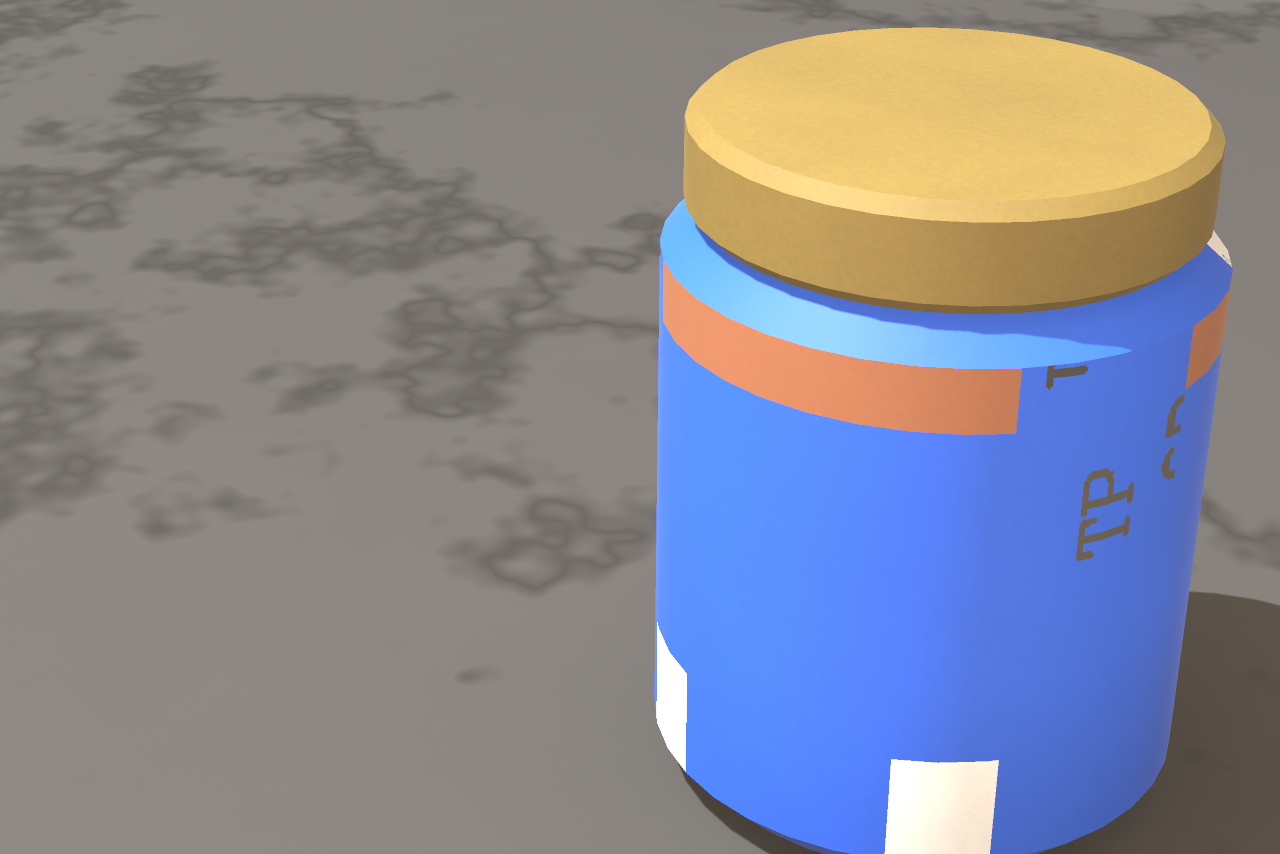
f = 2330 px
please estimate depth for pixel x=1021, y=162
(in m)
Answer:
0.292 metres or so.
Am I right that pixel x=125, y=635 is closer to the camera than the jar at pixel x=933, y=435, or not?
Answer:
No
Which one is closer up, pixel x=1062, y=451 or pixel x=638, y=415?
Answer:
Pixel x=1062, y=451, it seems.
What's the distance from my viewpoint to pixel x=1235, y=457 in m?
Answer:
About 0.438 metres.
